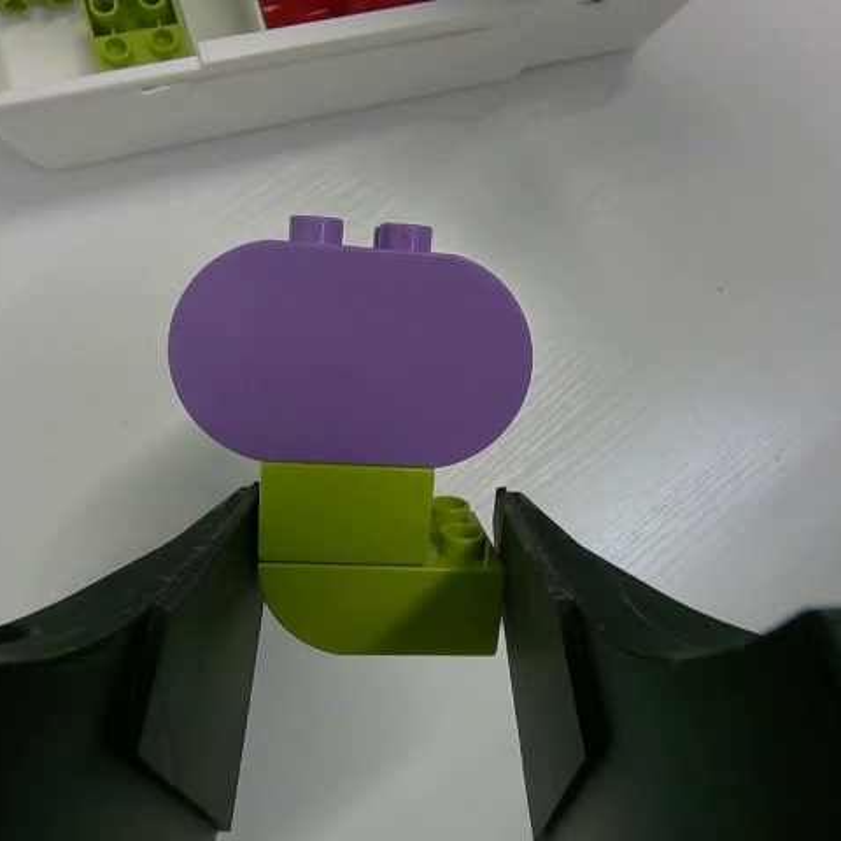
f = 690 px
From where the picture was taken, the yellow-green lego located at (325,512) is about 0.123 metres away.
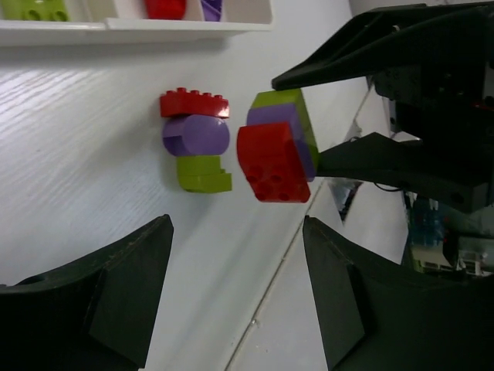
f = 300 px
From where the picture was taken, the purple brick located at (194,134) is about 0.281 metres away.
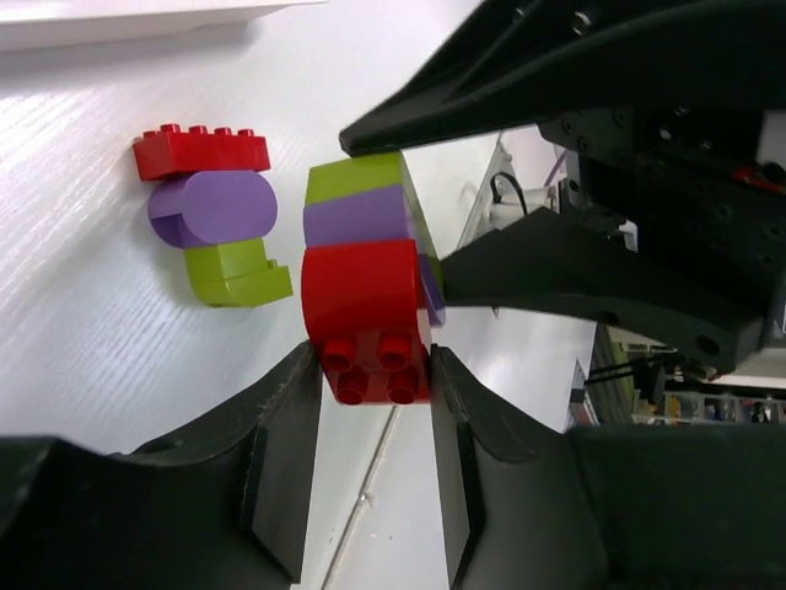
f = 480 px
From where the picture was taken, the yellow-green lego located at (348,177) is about 0.151 metres away.
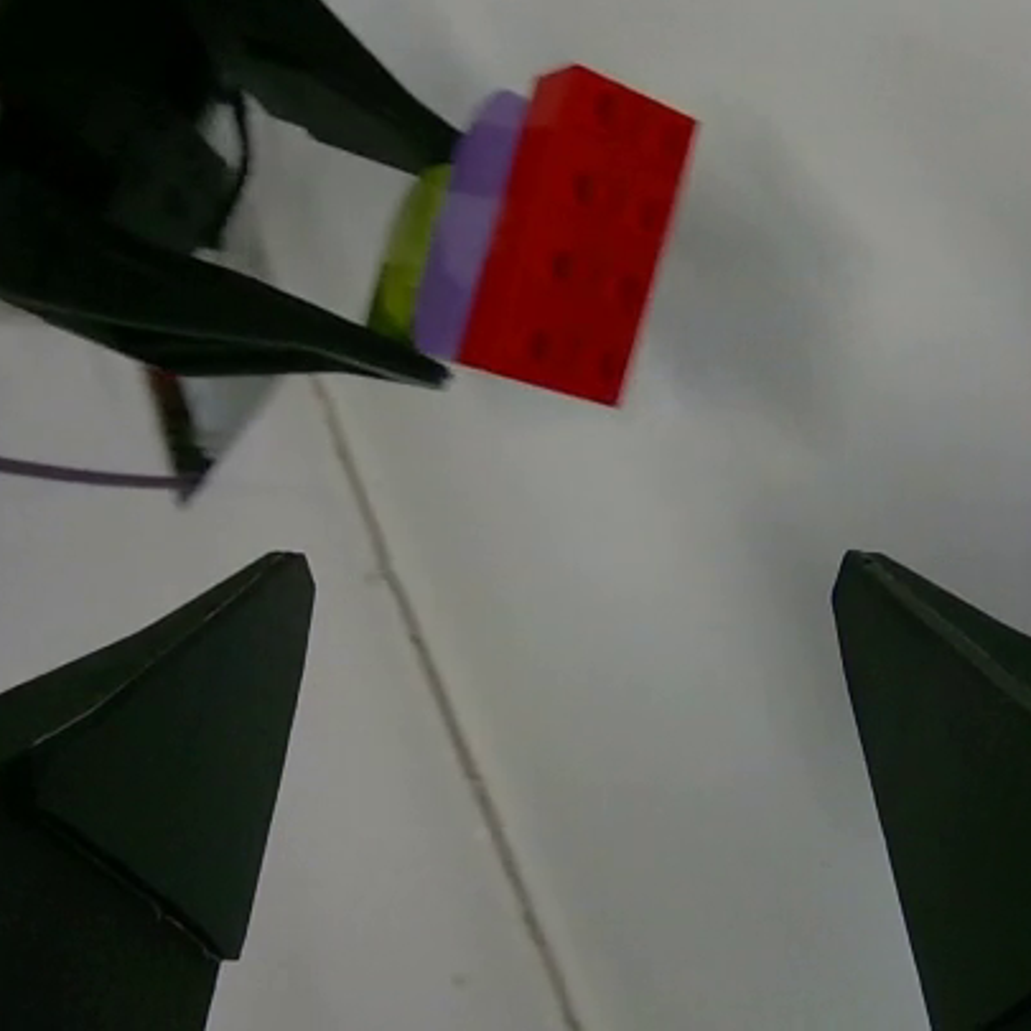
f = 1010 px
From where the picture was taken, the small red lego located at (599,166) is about 0.199 metres away.
